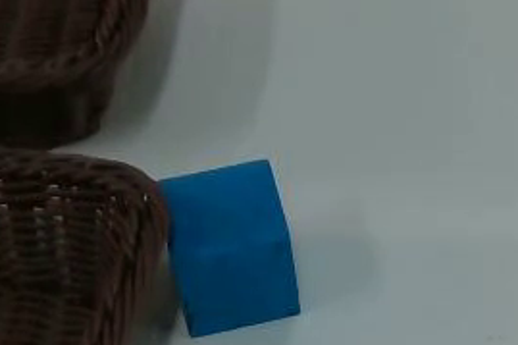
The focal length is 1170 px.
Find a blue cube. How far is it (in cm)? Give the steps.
Pixel: (232, 249)
Endpoints: (214, 170), (246, 327)
Apparent span = sqrt((246 - 214)^2 + (327 - 170)^2) = 160 px
Real span ≈ 6.8 cm
Distance = focal length * real span / apparent span = 1170 * 6.8 / 160 = 49.7 cm
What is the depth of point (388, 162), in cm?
56.7
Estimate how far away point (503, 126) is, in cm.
58.1
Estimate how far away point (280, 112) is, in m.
0.59
